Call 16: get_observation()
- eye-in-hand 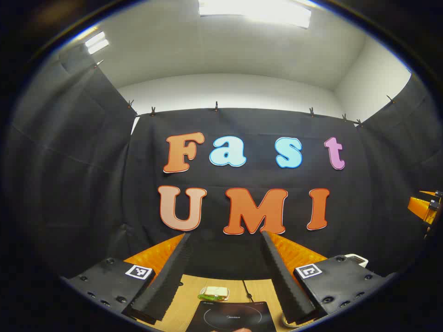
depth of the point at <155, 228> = 32 inches
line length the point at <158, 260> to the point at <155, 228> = 35 inches
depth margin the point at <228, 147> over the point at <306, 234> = 11 inches
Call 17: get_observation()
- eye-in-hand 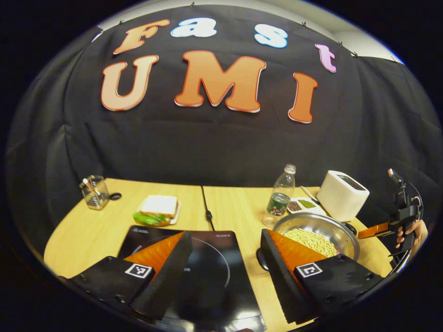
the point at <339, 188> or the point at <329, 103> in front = the point at <339, 188>
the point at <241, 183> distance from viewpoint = 28 inches
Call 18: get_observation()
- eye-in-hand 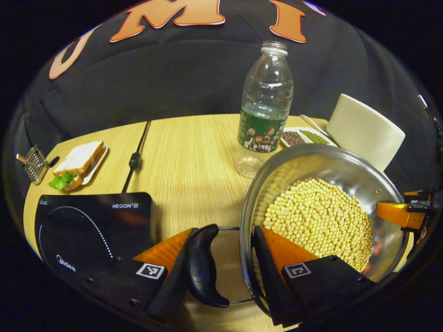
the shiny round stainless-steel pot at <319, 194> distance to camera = 8 inches
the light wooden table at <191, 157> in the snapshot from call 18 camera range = 11 inches
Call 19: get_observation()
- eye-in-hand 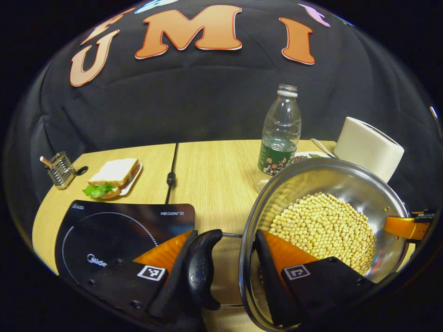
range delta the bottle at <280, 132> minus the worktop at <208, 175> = -5 inches
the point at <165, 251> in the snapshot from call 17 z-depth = 4 inches
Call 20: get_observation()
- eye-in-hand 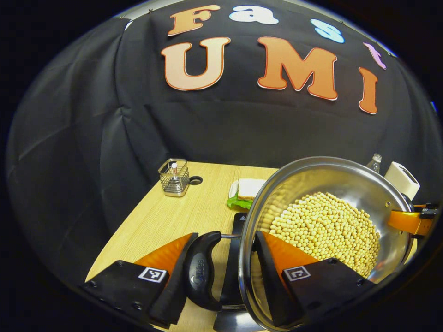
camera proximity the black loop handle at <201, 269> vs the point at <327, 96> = the black loop handle at <201, 269>
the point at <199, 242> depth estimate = 5 inches
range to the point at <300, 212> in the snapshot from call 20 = 7 inches
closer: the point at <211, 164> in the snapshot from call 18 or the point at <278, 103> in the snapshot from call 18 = the point at <278, 103> in the snapshot from call 18
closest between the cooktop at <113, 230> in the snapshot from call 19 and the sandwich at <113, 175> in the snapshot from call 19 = the cooktop
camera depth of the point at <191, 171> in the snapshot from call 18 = 10 inches
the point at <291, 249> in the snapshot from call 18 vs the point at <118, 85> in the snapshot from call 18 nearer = the point at <291, 249> in the snapshot from call 18
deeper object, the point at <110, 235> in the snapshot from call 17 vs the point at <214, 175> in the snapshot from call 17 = the point at <214, 175> in the snapshot from call 17
